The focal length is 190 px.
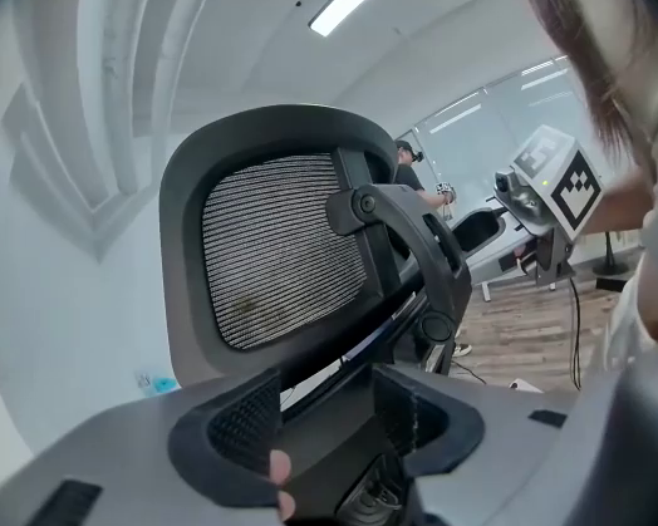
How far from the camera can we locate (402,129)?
7.158 ft

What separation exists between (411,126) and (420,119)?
144mm

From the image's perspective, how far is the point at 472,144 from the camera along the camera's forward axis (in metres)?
1.86

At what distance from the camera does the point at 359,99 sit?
7.511 feet

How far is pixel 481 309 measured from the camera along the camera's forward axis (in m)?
1.65

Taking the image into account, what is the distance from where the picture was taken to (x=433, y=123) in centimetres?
199.7

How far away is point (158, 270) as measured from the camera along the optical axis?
94.7cm

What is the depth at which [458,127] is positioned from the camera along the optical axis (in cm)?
186.4

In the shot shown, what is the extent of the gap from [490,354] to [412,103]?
2.95 metres

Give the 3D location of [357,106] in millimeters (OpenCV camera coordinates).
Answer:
(427, -2320, 2339)

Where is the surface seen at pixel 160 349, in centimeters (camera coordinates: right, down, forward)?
(-102.6, 52.3, 85.2)

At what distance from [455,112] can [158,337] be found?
369.8 centimetres

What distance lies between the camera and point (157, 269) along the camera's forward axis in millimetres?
943

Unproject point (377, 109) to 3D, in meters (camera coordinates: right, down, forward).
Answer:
(0.691, -2.168, 2.235)

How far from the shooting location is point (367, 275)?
14.4 centimetres

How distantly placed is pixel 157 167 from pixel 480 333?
107.84 inches
